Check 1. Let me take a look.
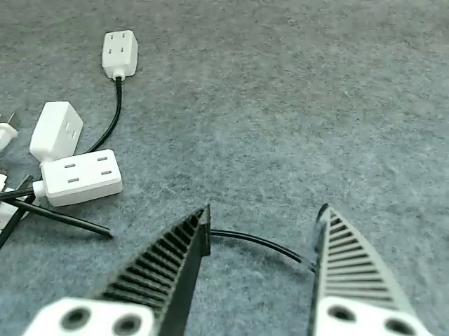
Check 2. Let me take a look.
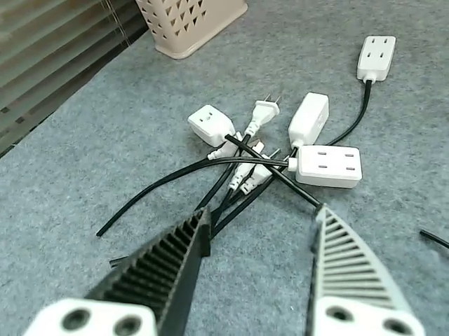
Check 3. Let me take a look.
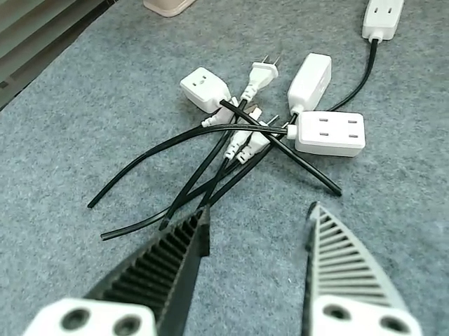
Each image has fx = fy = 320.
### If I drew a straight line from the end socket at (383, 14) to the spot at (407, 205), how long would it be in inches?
8.1

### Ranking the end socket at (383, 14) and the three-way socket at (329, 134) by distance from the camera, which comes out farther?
end socket

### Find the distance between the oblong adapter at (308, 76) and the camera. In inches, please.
11.2

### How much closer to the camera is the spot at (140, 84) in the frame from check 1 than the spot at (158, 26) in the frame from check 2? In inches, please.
4.2

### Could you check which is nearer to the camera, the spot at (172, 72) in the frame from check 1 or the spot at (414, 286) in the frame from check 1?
spot at (414, 286) in the frame from check 1

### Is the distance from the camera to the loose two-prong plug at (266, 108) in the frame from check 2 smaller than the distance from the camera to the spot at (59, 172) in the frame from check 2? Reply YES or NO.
YES.

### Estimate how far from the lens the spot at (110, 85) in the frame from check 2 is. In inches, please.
17.0

